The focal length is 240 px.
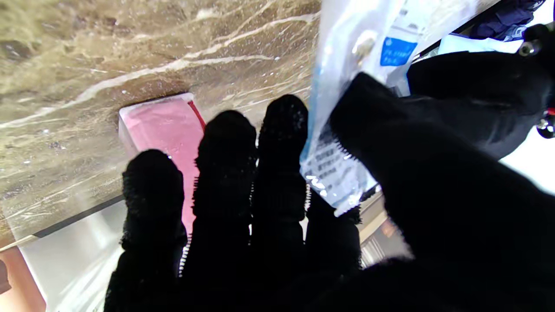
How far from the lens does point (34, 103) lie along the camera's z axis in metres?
0.12

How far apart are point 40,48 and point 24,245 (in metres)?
0.57

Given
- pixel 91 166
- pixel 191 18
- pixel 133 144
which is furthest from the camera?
pixel 91 166

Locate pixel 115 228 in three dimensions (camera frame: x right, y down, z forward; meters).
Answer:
(-0.339, 0.162, 0.519)

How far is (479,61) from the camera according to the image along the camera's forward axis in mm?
158

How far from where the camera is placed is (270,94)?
1.002ft

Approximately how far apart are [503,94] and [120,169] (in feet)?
1.21

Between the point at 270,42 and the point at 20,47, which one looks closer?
the point at 20,47

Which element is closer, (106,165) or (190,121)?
(190,121)

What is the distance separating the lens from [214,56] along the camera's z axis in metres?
0.16

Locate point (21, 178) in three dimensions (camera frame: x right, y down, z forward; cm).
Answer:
(-19.7, 1.9, 18.5)

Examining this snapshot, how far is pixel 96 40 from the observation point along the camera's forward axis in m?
0.10

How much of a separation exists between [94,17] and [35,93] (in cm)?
5.3

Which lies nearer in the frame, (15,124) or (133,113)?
(15,124)

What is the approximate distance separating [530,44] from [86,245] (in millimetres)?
701

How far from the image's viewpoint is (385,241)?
0.77 meters

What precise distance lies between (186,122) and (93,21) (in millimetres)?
91

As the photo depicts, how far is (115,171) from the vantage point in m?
0.30

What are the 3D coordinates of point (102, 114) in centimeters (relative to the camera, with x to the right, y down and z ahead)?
(-11.2, -2.7, 15.8)

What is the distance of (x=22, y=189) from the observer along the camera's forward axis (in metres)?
0.21

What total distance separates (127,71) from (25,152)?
0.10 metres

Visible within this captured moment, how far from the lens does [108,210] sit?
521 mm

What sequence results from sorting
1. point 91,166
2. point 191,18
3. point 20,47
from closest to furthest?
point 20,47, point 191,18, point 91,166
